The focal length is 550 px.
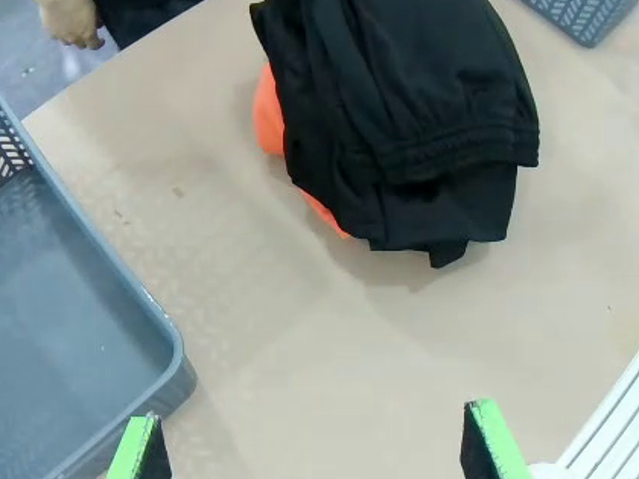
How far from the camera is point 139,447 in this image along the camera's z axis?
117 mm

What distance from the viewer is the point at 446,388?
43.8cm

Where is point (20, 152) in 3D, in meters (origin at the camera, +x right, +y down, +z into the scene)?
(-0.287, -0.084, 0.471)

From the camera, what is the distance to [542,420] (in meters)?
0.430

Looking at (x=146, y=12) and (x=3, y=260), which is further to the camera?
(x=146, y=12)

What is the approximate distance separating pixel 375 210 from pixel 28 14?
1.924m

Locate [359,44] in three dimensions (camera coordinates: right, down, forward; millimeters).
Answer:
(27, -131, 353)

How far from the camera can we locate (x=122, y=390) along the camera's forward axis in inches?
16.52

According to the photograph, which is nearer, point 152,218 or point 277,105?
point 277,105

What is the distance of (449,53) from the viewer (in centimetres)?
36.9

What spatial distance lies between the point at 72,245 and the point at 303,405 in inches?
9.82

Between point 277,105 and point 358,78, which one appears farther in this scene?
point 277,105

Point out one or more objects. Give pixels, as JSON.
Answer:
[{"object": "tops", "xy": [271, 123]}]

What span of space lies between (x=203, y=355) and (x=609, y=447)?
0.480 metres

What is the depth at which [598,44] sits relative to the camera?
603 mm

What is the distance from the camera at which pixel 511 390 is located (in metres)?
0.440

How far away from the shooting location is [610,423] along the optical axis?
1.868 ft

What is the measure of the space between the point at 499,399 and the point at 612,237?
0.683 feet
